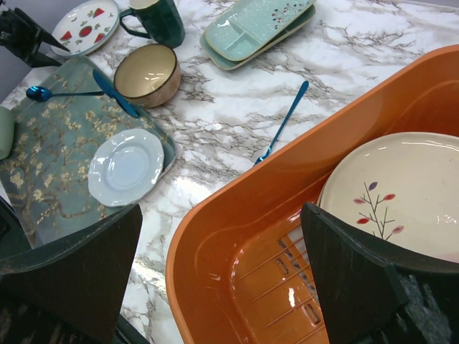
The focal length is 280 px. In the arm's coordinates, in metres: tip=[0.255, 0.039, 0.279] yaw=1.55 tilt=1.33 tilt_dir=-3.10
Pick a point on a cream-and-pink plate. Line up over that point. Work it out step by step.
Cream-and-pink plate: at (392, 189)
Going straight down, the gripper lands at: (274, 269)
Error right in the image ≈ 0.144 m
Error up in the image ≈ 0.071 m
Image right, in the arm's axes = (cos(yaw), sin(yaw)) = (cos(1.55), sin(1.55)) = (0.021, 1.000)
Image up, in the arm's axes = (-sin(yaw), cos(yaw)) = (-1.000, 0.021)
Move = error right · image right + error up · image up = 0.144 · (0.021, 1.000) + 0.071 · (-1.000, 0.021) = (-0.068, 0.145) m
New position = tip + move = (0.255, 0.039) + (-0.068, 0.145) = (0.187, 0.184) m
Length of the move = √((-0.068)² + 0.145²) = 0.160 m
Lined up before the move (within 0.02 m)? 0.160 ≥ 0.02, so no
